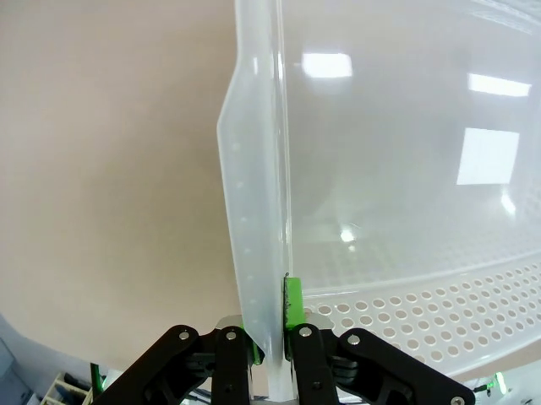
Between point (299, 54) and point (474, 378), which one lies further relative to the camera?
point (474, 378)

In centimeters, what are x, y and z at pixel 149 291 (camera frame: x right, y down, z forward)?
(-10.9, 7.7, 25.5)

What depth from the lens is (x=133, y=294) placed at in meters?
0.260

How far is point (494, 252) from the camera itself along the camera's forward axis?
193 mm

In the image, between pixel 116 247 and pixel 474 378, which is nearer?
pixel 116 247

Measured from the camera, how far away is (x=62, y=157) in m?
0.204

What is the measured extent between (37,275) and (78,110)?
216 millimetres

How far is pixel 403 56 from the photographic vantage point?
0.138 metres

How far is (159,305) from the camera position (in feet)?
0.857

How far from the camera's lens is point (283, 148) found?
0.171 metres

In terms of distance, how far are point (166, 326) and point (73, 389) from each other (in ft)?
10.468

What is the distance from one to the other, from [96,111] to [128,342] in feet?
0.831

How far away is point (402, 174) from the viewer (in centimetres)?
17.4

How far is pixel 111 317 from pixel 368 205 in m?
0.279

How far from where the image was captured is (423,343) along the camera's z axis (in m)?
0.150

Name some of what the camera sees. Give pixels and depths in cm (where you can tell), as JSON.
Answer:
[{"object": "bare table", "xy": [110, 169], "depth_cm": 20.5}, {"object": "basket", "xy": [258, 212]}]

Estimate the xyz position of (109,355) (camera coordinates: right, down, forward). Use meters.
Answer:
(-0.205, 0.192, 0.322)

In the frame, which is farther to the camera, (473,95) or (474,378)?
(474,378)
